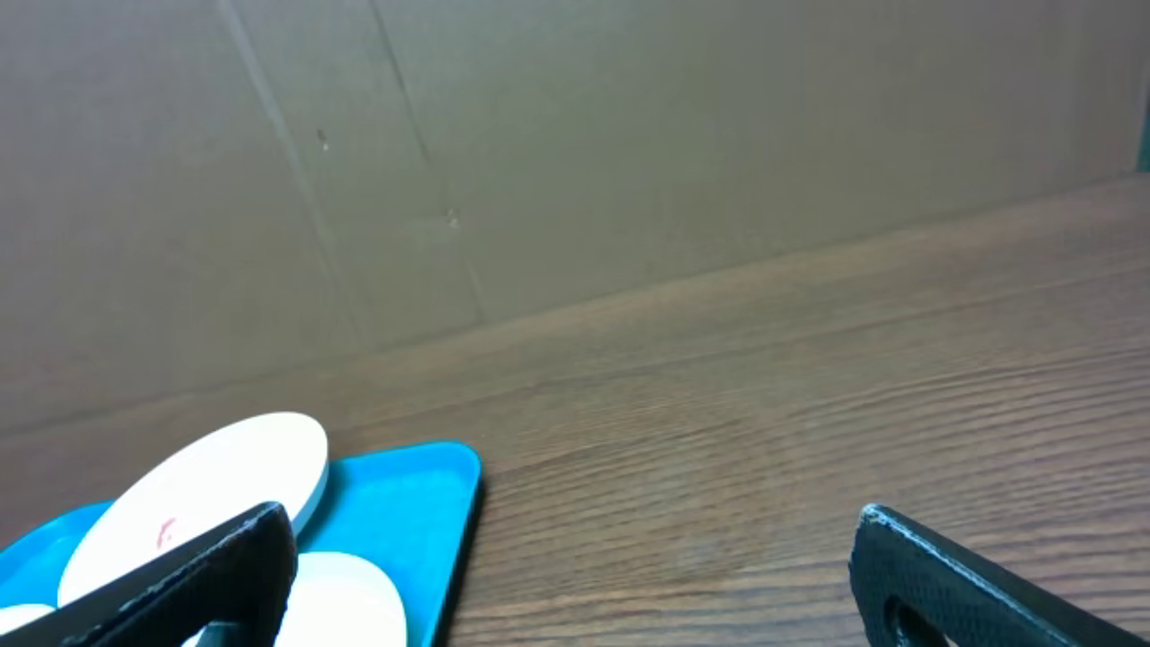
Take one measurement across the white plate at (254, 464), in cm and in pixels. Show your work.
True size: about 18.9 cm
Edge pixels: (88, 532), (325, 459)
Size in the image = sqrt((325 - 88)^2 + (532 - 459)^2) = 248 px
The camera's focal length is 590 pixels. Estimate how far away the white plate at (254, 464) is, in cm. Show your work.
Depth = focal length * true size / size in the image = 590 * 18.9 / 248 = 45.0 cm
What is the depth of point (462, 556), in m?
0.35
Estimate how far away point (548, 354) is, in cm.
54.3
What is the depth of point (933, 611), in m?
0.07
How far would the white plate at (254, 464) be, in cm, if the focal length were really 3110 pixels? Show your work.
Depth = focal length * true size / size in the image = 3110 * 18.9 / 248 = 237.0 cm
